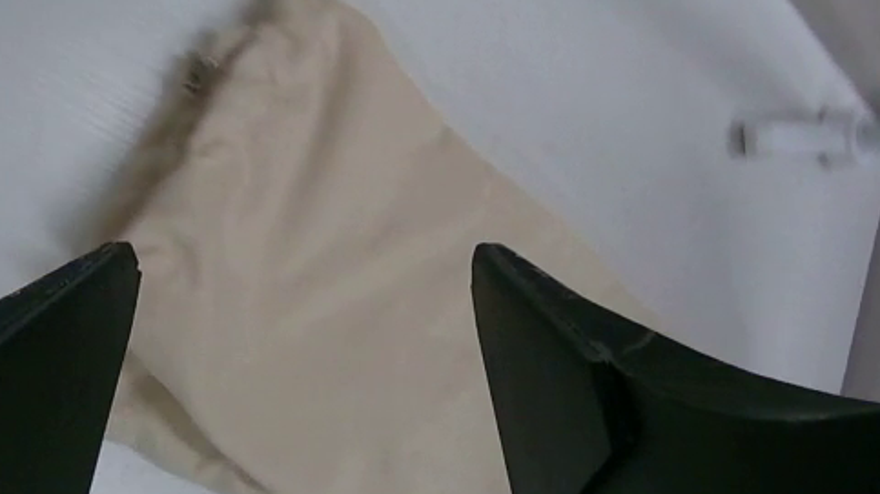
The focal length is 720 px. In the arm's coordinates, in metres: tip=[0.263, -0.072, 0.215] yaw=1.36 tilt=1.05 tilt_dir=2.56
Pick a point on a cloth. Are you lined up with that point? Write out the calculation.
Cloth: pixel (303, 376)
Spot straight below the gripper: (82, 237)
Gap right in the image: about 0.118 m
Gap up in the image: about -0.077 m
Image right, in the arm's axes = (cos(yaw), sin(yaw)) = (cos(1.36), sin(1.36)) = (0.209, 0.978)
Image up, in the arm's axes = (-sin(yaw), cos(yaw)) = (-0.978, 0.209)
Move = gap right * image right + gap up * image up = 0.118 * (0.209, 0.978) + (-0.077) * (-0.978, 0.209) = (0.100, 0.099) m
Goal = tip + move = (0.263, -0.072) + (0.100, 0.099) = (0.363, 0.027) m
Length of the move = sqrt(0.100^2 + 0.099^2) = 0.141 m
Lined up (within 0.02 m)? 0.141 >= 0.02, so no
